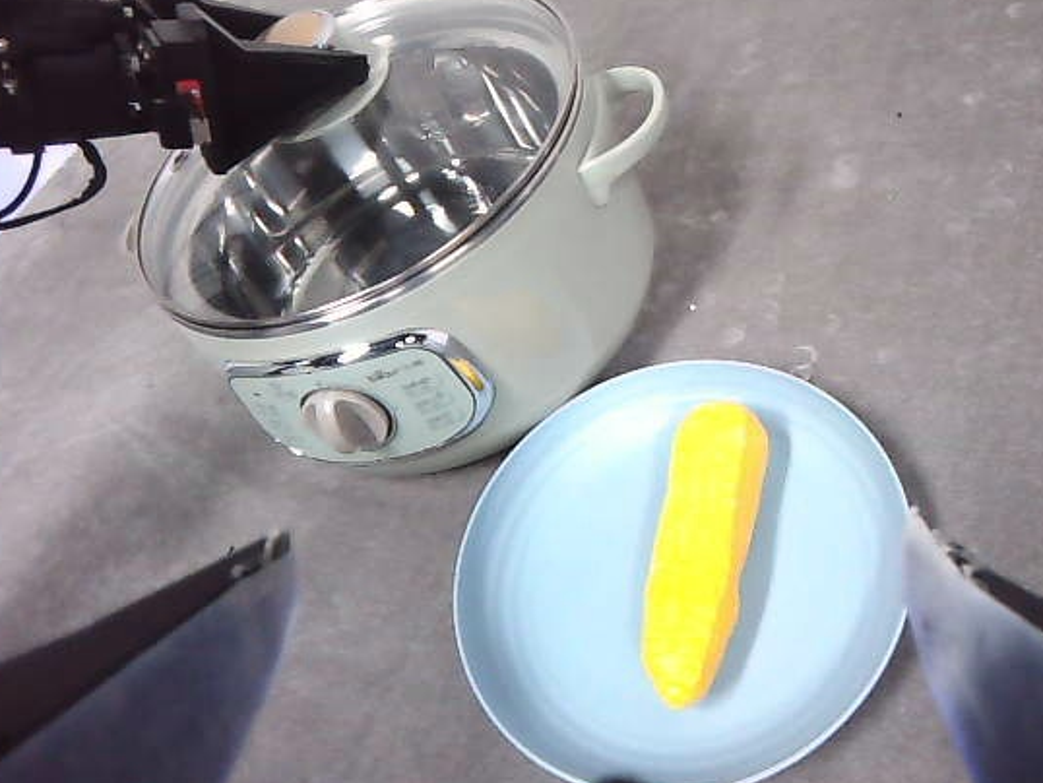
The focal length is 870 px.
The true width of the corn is 38 millimeters.
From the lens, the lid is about 536 millimeters away.
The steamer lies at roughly 396 millimeters from the camera.
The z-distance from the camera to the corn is 354 millimeters.
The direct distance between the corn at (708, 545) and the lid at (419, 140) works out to 323 millimeters.
